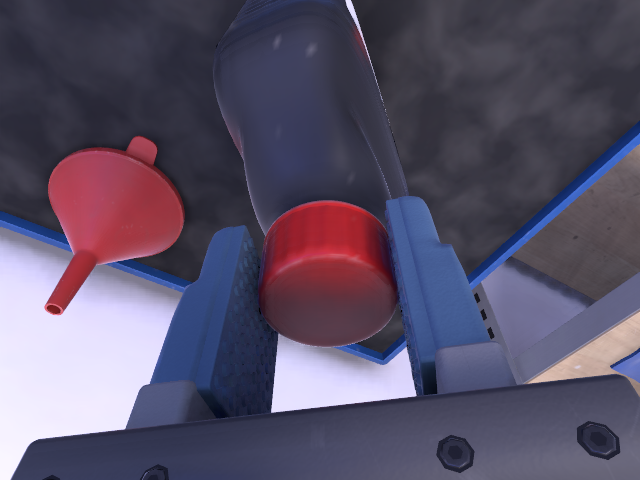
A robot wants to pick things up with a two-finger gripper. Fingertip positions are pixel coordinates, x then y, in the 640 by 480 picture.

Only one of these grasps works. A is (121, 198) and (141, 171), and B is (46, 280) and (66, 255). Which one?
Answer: B

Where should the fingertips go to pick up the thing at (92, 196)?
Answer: [[17, 238], [135, 296]]

